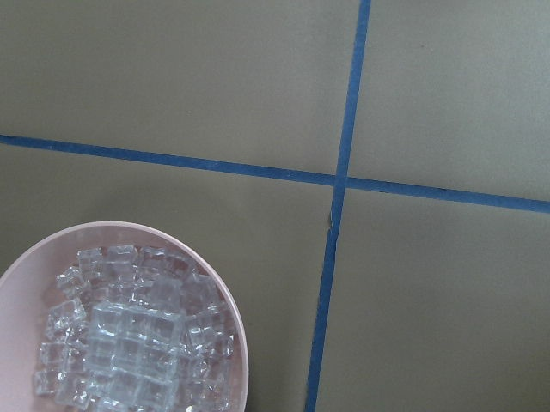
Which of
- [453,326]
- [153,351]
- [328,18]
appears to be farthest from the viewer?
[328,18]

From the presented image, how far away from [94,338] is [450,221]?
31.3 centimetres

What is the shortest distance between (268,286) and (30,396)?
0.211m

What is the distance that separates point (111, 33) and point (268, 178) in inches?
8.80

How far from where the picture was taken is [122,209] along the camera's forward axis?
384mm

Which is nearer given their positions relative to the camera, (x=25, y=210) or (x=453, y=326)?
(x=453, y=326)

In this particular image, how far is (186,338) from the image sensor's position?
0.312 metres

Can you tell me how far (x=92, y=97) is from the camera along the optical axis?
15.74 inches

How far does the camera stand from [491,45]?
0.360m

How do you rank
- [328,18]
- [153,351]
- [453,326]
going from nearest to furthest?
1. [153,351]
2. [453,326]
3. [328,18]

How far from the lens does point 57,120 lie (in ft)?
1.317

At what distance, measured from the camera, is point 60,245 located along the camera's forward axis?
30.0cm

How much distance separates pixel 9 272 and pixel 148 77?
0.710 feet

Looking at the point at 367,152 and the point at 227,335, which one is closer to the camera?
the point at 227,335

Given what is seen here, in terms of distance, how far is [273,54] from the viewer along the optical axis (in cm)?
38.3

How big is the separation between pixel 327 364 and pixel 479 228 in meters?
0.178

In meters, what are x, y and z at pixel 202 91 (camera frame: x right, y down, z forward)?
(-0.072, -0.110, 0.387)

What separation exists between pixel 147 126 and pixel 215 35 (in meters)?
0.112

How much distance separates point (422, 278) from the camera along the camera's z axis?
0.346 metres

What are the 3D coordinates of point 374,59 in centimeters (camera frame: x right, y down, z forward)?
(9.2, -13.6, 37.1)

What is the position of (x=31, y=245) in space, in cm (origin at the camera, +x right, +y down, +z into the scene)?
(-24.1, 4.0, 39.1)

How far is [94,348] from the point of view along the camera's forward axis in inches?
12.41
